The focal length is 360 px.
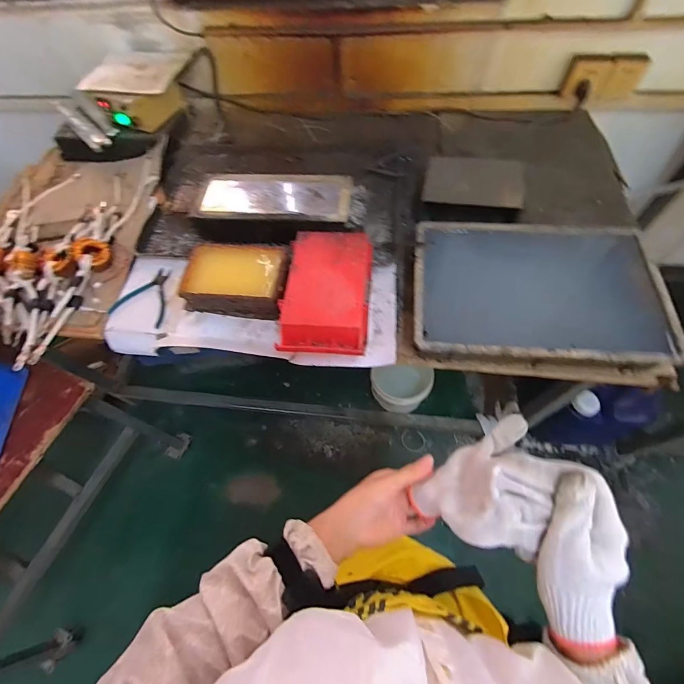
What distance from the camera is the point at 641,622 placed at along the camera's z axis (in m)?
1.179

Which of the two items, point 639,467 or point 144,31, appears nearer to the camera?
point 144,31

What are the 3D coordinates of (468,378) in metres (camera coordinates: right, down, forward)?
(0.517, 0.146, 1.486)

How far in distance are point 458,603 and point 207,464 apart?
1.252 meters

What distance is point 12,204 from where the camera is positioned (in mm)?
987

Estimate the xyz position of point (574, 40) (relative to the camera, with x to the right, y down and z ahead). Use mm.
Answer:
(584, -759, 888)

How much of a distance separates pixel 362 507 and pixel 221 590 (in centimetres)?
15.3

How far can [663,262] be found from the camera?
1.032 metres

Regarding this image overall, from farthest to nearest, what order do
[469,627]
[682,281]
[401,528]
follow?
[682,281]
[401,528]
[469,627]

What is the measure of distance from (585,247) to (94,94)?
135.7 cm

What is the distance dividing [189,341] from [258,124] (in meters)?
0.747

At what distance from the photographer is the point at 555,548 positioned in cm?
29.3

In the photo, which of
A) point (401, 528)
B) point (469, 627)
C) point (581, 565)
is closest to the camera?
point (581, 565)

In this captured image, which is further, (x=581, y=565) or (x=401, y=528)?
(x=401, y=528)

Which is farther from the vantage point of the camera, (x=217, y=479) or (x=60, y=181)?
(x=217, y=479)

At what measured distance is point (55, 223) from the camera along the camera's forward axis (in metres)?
0.922

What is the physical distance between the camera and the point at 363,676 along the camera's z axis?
207 millimetres

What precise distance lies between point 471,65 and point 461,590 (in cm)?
119.4

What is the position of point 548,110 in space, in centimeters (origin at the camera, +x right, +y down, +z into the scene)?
(58.7, -66.2, 101.2)

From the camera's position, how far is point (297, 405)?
4.503ft

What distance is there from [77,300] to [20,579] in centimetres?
73.4

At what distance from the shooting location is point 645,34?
85.7 cm

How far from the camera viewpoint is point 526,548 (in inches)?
12.40
